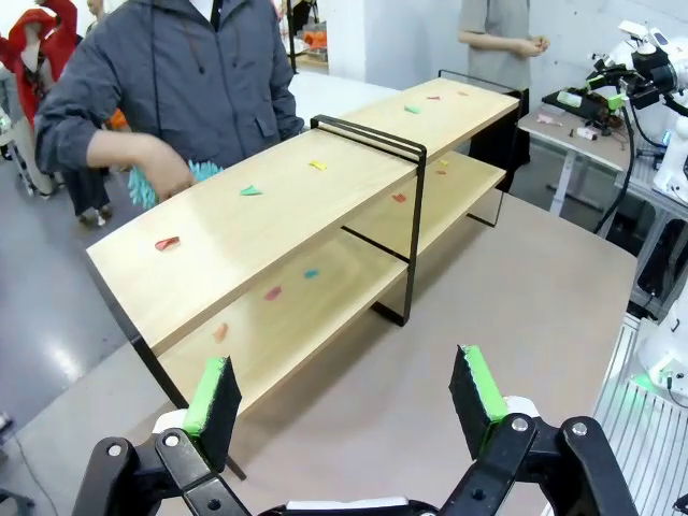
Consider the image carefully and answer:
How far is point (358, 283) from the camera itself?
59.8 cm

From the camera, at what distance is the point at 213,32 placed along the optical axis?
2.125 feet

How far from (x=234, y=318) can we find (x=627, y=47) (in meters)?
2.044

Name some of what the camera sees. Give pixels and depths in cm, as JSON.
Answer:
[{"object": "shelves", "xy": [269, 204], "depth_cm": 44.0}]

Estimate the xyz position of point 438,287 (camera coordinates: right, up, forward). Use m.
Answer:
(0.197, -0.050, 0.803)

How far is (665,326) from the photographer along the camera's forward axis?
27.00 inches

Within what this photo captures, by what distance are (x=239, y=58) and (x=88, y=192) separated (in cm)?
231.1

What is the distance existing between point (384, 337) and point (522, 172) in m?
2.842

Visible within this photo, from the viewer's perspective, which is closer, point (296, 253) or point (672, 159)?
point (296, 253)

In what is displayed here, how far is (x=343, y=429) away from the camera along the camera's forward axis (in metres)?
0.583

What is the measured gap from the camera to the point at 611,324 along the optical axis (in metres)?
0.699

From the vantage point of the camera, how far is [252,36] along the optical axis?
72.1 centimetres

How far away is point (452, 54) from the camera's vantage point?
2422 mm

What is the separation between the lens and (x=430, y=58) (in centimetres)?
226.8

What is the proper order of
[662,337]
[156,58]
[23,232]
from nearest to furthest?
[156,58], [662,337], [23,232]

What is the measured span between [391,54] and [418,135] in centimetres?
171.6

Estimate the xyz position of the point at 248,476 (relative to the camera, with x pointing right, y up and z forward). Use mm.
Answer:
(-145, -324, 522)

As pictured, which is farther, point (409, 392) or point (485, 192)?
point (485, 192)
